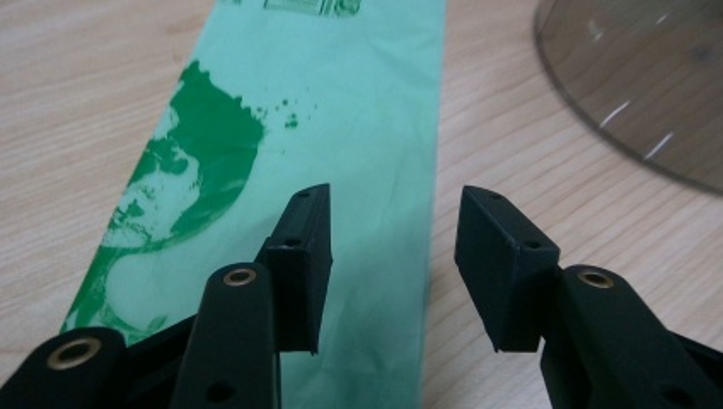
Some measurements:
what depth is the green bag at <341, 128> at around 14.0 centimetres
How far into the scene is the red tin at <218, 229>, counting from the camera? The camera can't see the red tin from here.
